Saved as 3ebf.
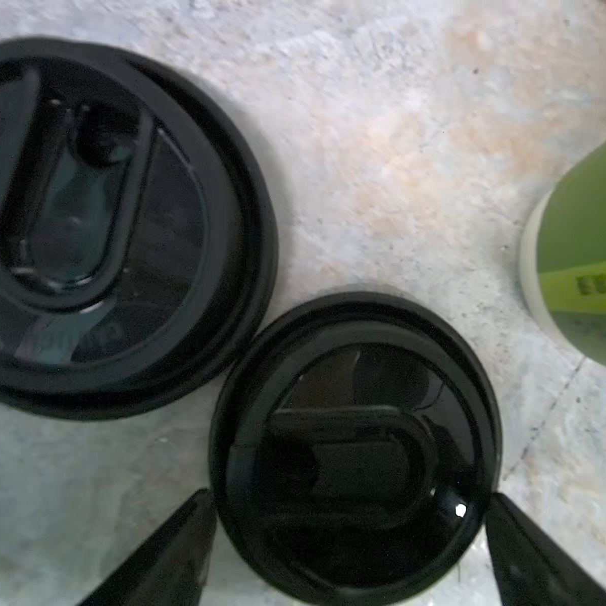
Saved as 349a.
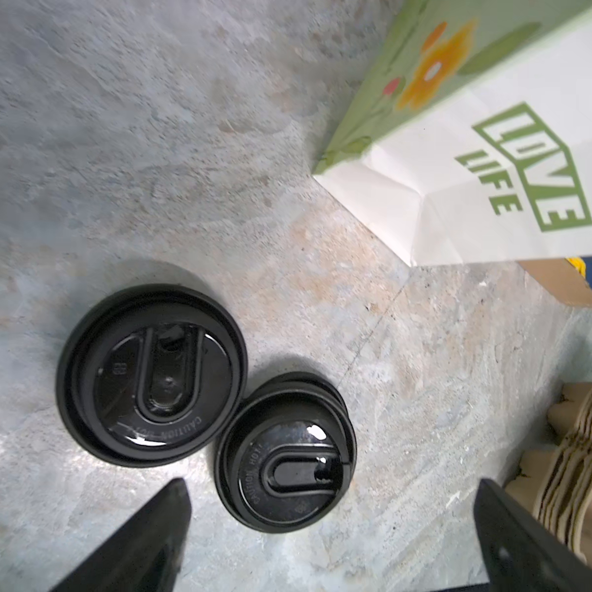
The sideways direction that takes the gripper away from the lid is right.
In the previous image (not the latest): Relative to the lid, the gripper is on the right.
